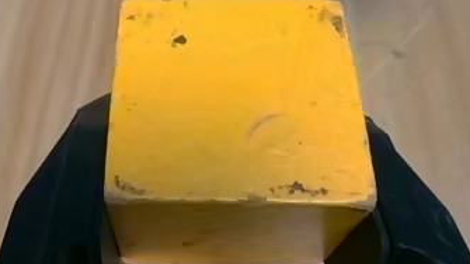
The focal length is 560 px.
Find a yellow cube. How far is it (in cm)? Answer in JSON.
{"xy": [233, 122], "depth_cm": 8.8}
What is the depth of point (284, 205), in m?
0.08
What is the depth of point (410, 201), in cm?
8.6
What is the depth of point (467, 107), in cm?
23.5
